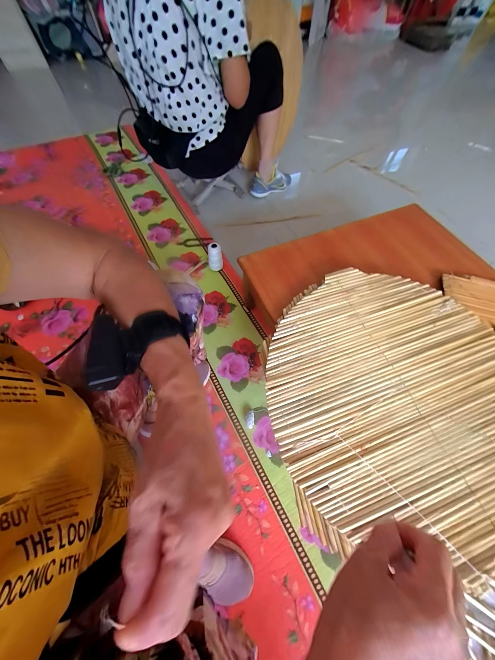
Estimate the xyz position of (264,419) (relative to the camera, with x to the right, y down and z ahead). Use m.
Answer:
(0.051, 0.261, 0.656)

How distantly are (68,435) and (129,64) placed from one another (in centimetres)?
89.7

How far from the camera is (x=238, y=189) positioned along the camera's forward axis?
1047 mm

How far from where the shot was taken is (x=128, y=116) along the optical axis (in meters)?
0.741

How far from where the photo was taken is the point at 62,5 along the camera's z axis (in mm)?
942

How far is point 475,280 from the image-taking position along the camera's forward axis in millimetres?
616

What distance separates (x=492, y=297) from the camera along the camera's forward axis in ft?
1.967

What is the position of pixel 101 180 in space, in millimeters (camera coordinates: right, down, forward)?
(-642, -659, 988)

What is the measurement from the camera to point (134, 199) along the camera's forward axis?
3.239ft

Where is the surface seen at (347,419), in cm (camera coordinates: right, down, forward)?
(19.8, 17.7, 44.4)

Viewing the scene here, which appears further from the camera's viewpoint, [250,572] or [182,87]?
[182,87]

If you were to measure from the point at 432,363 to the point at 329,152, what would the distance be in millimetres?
1381

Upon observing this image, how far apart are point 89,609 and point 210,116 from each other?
1058mm

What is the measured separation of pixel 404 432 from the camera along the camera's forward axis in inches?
16.97

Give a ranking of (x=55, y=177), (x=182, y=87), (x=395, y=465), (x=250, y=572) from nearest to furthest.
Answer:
(x=395, y=465) < (x=250, y=572) < (x=182, y=87) < (x=55, y=177)

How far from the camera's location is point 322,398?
46.2 centimetres

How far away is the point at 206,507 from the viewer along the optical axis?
0.143 meters

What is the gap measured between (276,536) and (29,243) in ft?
2.363

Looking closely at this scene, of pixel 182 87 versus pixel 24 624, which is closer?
pixel 24 624

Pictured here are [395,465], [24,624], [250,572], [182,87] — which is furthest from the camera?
[182,87]

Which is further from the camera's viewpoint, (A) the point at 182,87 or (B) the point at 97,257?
(A) the point at 182,87

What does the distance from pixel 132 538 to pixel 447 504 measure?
49.9 centimetres

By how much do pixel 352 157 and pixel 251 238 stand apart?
83.7 centimetres
